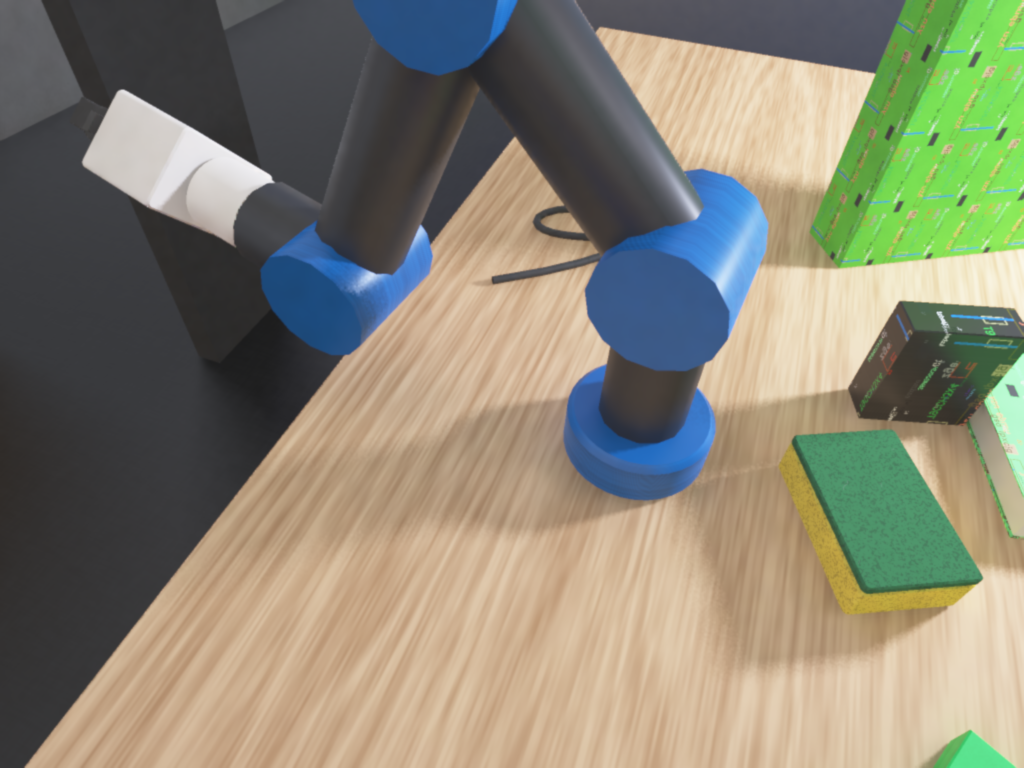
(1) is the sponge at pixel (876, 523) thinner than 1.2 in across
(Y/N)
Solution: N
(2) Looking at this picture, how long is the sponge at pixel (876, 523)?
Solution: About 4.1 in
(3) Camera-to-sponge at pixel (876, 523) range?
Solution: About 14.7 in
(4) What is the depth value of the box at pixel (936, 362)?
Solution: About 16.6 in
